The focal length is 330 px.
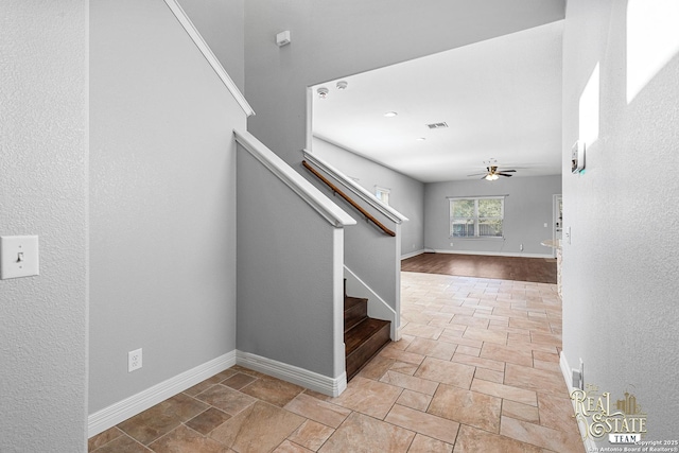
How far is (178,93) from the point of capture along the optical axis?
6.79ft

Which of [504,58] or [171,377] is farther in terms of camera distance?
[504,58]

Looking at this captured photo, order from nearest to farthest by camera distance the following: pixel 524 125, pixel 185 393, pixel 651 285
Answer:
pixel 651 285
pixel 185 393
pixel 524 125

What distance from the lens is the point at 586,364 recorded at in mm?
1666

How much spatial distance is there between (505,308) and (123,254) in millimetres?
4201

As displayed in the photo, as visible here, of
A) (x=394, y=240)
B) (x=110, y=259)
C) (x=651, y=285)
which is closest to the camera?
(x=651, y=285)

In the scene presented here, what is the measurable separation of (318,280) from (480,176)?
922 cm

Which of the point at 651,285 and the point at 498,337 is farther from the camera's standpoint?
the point at 498,337

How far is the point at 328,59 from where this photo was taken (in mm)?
3242

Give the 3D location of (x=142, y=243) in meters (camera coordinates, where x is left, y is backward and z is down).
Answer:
(1.13, -1.87, 0.10)

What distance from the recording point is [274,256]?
2277 mm

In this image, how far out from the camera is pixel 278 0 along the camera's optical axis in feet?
11.0

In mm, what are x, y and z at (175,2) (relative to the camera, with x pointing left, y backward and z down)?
(1018, -2020, -1390)

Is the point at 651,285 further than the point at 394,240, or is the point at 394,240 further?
the point at 394,240

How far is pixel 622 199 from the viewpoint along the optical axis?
1102 millimetres

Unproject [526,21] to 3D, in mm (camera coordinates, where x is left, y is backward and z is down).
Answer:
(-1417, -2461, -1549)

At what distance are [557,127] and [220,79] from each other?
5.08 metres

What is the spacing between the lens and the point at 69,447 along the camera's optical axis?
37.5 inches

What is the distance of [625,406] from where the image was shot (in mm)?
1071

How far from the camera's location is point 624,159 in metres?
1.09

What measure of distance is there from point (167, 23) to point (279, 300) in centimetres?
190

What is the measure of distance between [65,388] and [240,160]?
1773mm

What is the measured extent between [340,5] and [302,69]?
2.21ft
